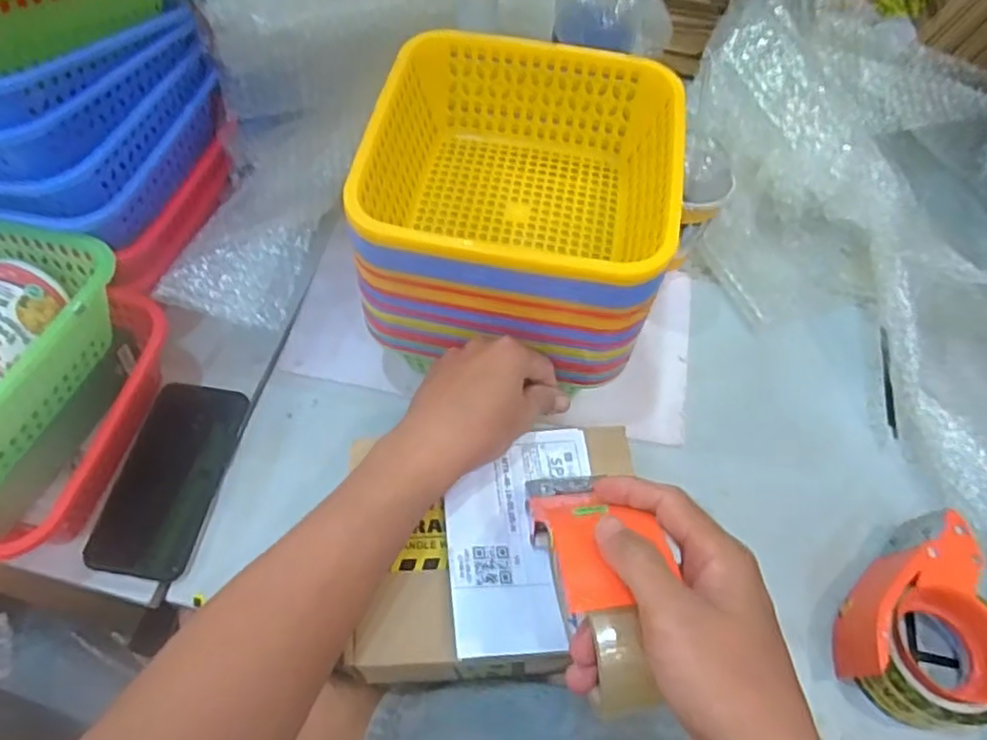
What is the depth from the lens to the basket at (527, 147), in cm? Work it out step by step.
Edge pixels: (360, 139), (684, 189)
True size across the line of sight: about 25.2 cm
Size in the image = sqrt((684 - 360)^2 + (189 - 139)^2) = 328 px
Focal length: about 670 px
Distance = focal length * true size / size in the image = 670 * 25.2 / 328 = 51.5 cm
